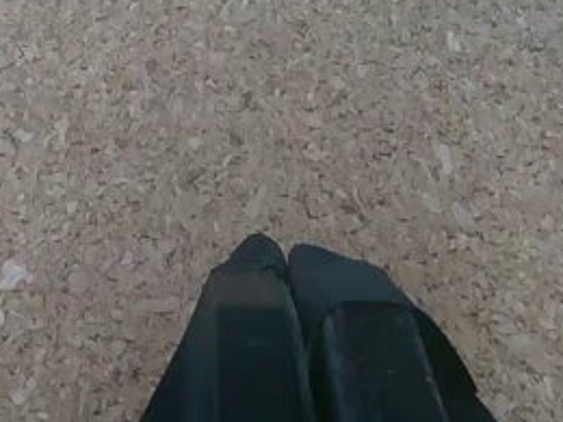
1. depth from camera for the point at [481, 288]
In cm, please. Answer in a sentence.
Relative to the camera, the point at [481, 288] sits at a depth of 10.7 cm.
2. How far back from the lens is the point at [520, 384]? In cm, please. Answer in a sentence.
Relative to the camera, the point at [520, 384] sits at a depth of 9.9 cm.
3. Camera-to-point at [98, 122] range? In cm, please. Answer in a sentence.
The point at [98, 122] lies at roughly 12.3 cm from the camera.
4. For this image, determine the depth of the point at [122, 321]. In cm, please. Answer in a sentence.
The point at [122, 321] lies at roughly 10.2 cm from the camera.
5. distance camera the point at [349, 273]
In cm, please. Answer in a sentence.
The distance between the lens and the point at [349, 273] is 9.3 cm.
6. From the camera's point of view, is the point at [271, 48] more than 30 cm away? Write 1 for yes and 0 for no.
0
